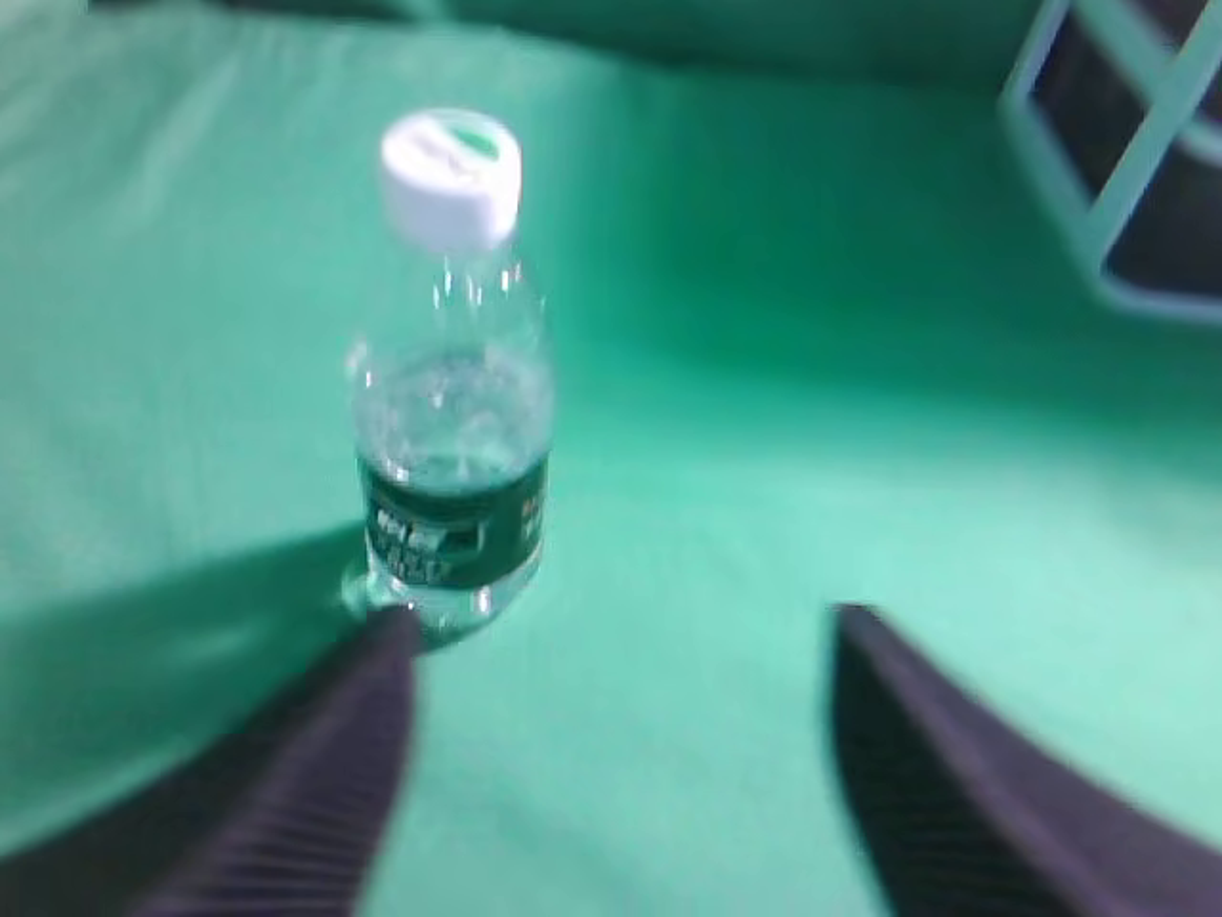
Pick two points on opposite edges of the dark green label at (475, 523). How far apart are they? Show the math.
True size ≈ 5.4 cm
Opposite edges: (367, 523), (541, 523)
Size in pixels = 541 - 367 = 174 px
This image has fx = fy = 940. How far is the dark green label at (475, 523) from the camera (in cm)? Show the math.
Depth = focal length * true size / size in pixels = 940 * 5.4 / 174 = 29.2 cm
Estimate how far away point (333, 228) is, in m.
0.490
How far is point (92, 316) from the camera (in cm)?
42.4
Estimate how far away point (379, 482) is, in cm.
27.0
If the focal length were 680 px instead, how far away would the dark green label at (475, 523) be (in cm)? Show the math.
Depth = focal length * true size / size in pixels = 680 * 5.4 / 174 = 21.1 cm
